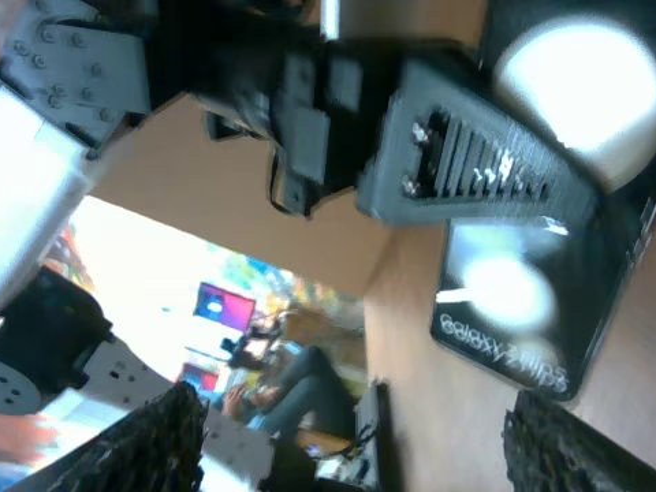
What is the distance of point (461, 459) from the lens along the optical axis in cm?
39.0

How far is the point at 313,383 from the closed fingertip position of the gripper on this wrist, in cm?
167.1

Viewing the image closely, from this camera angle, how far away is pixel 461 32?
0.74 metres

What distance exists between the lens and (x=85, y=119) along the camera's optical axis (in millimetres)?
222

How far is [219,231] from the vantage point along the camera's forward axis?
0.94 meters

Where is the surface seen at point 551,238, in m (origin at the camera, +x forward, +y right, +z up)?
(0.160, 0.084, 0.003)

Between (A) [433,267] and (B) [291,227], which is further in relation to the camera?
(B) [291,227]

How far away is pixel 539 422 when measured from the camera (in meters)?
0.08

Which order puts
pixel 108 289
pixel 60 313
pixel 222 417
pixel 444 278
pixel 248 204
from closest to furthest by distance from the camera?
pixel 444 278 < pixel 60 313 < pixel 222 417 < pixel 248 204 < pixel 108 289

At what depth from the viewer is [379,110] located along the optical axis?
0.16 meters

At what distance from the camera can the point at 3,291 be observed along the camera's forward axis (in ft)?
1.00

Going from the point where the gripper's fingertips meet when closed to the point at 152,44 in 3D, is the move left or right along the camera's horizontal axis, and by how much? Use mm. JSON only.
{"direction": "left", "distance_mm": 84}

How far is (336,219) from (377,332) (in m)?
0.27

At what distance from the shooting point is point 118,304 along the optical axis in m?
2.55

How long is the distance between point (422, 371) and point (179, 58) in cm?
44.6

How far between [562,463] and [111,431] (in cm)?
7.3

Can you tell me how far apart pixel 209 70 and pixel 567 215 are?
0.17 m

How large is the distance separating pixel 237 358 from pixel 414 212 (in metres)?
2.52

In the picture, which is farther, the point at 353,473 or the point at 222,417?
the point at 353,473

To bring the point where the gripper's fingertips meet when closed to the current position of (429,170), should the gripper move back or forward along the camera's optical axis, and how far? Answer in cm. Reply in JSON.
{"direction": "forward", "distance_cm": 7.0}

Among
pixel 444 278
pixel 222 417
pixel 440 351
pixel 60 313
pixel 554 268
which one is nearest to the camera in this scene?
pixel 554 268

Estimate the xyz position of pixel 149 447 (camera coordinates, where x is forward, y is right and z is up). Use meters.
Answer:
(0.076, -0.029, -0.033)

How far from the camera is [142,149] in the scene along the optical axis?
0.83 metres

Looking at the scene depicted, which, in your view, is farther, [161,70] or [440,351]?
[440,351]

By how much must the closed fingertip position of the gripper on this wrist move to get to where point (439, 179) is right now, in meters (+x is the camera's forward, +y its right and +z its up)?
(0.069, 0.035, 0.059)

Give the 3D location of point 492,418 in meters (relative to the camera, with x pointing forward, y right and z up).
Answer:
(0.365, 0.140, -0.146)

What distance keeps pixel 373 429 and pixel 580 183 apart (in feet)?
1.66
